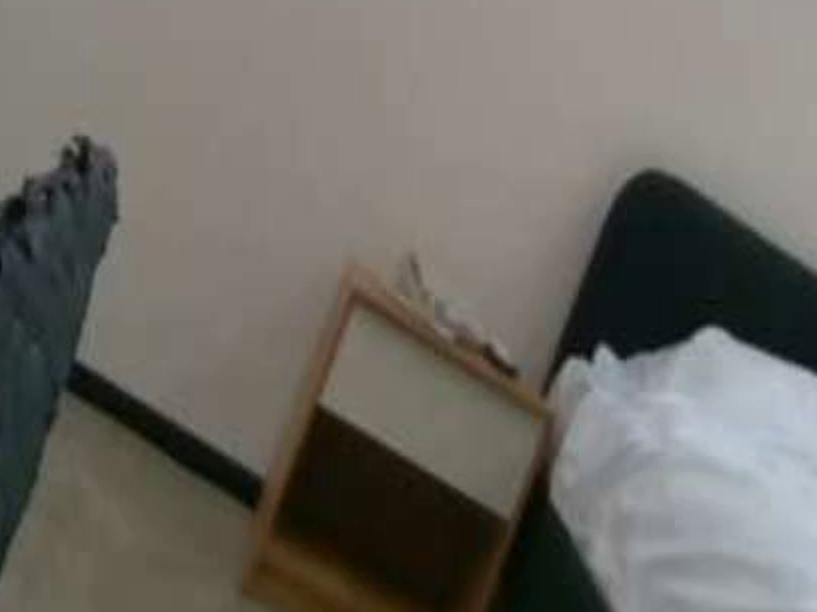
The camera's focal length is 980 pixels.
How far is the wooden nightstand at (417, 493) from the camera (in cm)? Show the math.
Physical span ≈ 40.6 cm
Endpoints: (285, 444), (514, 530)
Span in the image = √((514 - 285)² + (530 - 444)²) = 245 px
Depth = focal length × physical span / span in the image = 980 × 40.6 / 245 = 162.4 cm
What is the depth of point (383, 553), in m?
1.723
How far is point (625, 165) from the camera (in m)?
1.999
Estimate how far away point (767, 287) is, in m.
1.960
